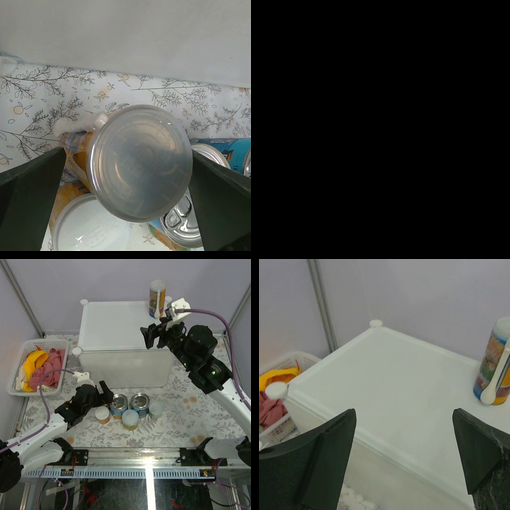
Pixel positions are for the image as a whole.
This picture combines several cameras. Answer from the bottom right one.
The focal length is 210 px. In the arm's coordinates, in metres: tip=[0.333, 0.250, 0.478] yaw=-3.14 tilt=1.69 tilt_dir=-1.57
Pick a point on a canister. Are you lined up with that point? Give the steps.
Canister: pixel (506, 358)
Where the gripper would land if it went straight down: (400, 493)
Error right in the image ≈ 0.151 m
Error up in the image ≈ 0.152 m
Image right, in the arm's axes = (cos(yaw), sin(yaw)) = (cos(-3.14), sin(-3.14)) = (-1.000, -0.002)
Image up, in the arm's axes = (-sin(yaw), cos(yaw)) = (0.002, -1.000)
Move = error right · image right + error up · image up = 0.151 · (-1.000, -0.002) + 0.152 · (0.002, -1.000) = (-0.151, -0.152) m
Target = tip + move = (0.333, 0.250) + (-0.151, -0.152) = (0.182, 0.098) m
Distance to move = √((-0.151)² + (-0.152)²) = 0.214 m
Lined up (within 0.02 m)? 0.214 ≥ 0.02, so no
